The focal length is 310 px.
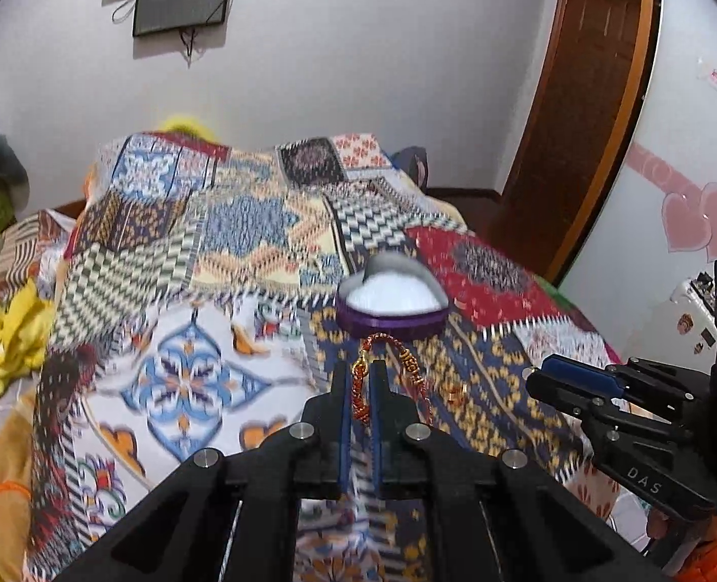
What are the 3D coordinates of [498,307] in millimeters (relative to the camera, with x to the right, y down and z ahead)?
(149, 18, 309)

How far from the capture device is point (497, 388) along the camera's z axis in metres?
0.233

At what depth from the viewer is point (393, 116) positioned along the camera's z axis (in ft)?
4.771

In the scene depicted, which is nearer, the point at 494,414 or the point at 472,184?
the point at 494,414

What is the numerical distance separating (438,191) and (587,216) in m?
1.137

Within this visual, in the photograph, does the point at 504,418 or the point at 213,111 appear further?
the point at 213,111

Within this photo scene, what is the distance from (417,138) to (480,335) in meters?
1.626

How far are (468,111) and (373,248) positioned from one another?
1.704 m

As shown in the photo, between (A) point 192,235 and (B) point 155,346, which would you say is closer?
(B) point 155,346

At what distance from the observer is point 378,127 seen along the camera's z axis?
4.818 feet

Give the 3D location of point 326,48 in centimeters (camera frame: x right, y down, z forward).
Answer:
(-14.5, -108.8, 108.0)

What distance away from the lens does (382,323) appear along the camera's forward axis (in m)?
0.253

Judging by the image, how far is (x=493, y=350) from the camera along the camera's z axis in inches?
10.26

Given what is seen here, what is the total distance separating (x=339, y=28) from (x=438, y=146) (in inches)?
36.41

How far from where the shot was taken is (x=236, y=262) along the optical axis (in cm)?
30.9

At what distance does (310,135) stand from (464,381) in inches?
56.67

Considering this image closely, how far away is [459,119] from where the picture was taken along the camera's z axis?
1.595 metres

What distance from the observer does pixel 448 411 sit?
21.5 centimetres

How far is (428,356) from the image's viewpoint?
258 millimetres

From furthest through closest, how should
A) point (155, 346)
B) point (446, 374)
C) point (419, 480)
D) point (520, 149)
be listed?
point (520, 149)
point (446, 374)
point (155, 346)
point (419, 480)

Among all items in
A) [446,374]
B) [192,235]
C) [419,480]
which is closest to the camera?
[419,480]

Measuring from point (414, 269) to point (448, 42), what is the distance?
1.635 m

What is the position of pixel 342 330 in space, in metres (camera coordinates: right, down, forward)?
(-0.014, 0.035, 0.276)
